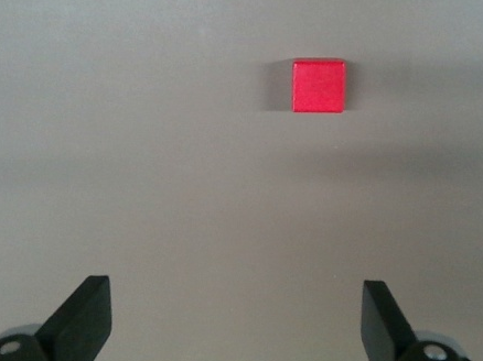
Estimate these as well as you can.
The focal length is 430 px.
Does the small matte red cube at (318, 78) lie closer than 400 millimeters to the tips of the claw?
Yes

